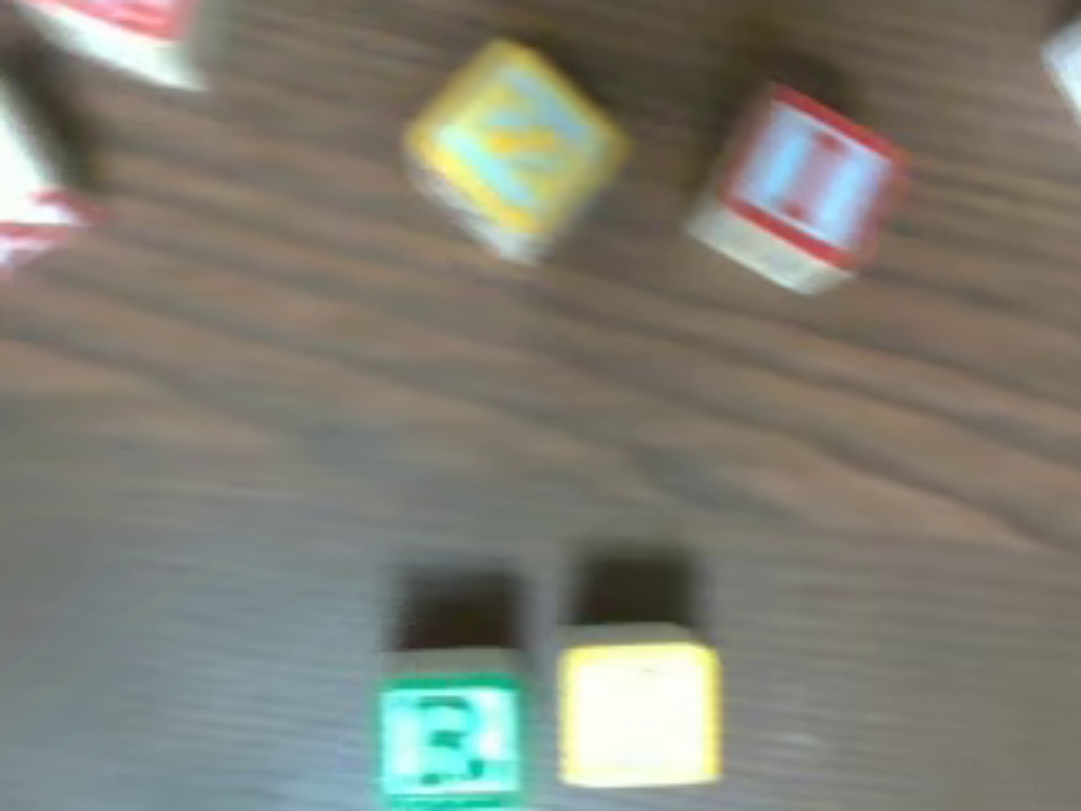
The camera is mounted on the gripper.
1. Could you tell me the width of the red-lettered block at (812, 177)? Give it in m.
About 0.035 meters across.
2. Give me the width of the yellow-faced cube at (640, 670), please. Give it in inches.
Somewhere near 1.3 inches.
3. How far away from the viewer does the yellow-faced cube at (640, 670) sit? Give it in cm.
The depth is 23.3 centimeters.
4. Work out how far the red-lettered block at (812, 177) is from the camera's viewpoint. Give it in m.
I'd estimate 0.231 meters.
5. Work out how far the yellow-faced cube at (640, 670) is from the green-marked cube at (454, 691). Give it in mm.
It comes to 39 millimeters.
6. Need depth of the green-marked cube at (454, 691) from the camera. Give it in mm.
Estimated at 230 millimeters.
